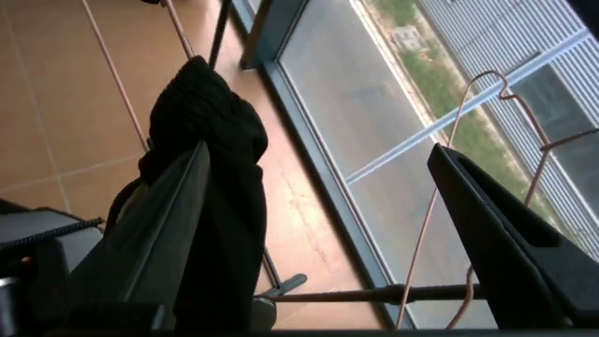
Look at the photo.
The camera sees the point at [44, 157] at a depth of 97.3cm.
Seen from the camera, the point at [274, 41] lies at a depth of 119.0cm.
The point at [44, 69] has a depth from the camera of 106.9cm.
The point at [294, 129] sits 126.8cm from the camera.
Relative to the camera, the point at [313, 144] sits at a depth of 126.9cm.
